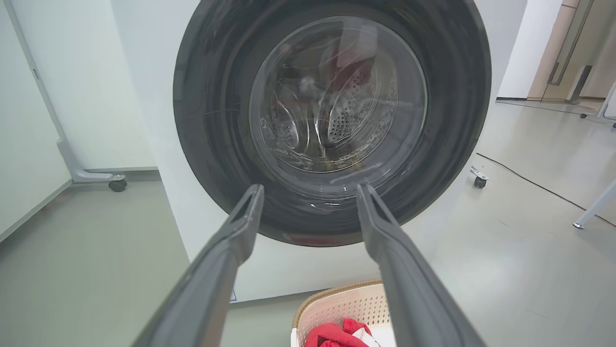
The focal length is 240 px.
(1) What is the distance between the basket at column 344, row 309 and the point at column 477, row 76, measured point to point?
[A] 83 cm
[B] 30 cm
[C] 137 cm
[D] 50 cm
Solution: [D] 50 cm
(2) I need to know: is the basket at column 344, row 309 nearer the camera than the point at column 87, row 148 is?
[A] No
[B] Yes
Solution: [B] Yes
(3) Find the distance between the point at column 68, row 326 and the point at column 415, row 135.
[A] 88 cm
[B] 44 cm
[C] 22 cm
[D] 174 cm
Solution: [A] 88 cm
(4) Estimate depth: the point at column 415, row 135.
[A] 115 cm
[B] 189 cm
[C] 70 cm
[D] 43 cm
Solution: [D] 43 cm
(5) What is the depth value of the point at column 395, row 23?
[A] 31 cm
[B] 49 cm
[C] 79 cm
[D] 19 cm
Solution: [A] 31 cm
